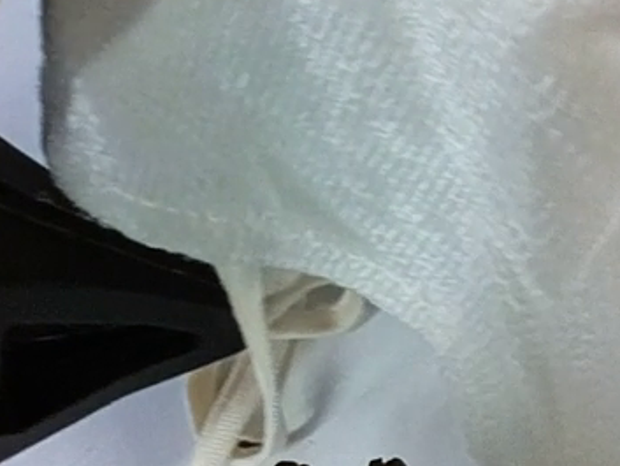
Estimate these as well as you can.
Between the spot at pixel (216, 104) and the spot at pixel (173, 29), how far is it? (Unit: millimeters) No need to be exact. 14
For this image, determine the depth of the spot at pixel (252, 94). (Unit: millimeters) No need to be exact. 92
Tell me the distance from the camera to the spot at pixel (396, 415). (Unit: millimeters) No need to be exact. 162
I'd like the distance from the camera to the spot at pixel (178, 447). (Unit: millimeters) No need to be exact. 172
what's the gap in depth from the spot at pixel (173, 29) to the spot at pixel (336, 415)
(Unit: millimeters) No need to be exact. 80
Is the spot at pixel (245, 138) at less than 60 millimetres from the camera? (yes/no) no
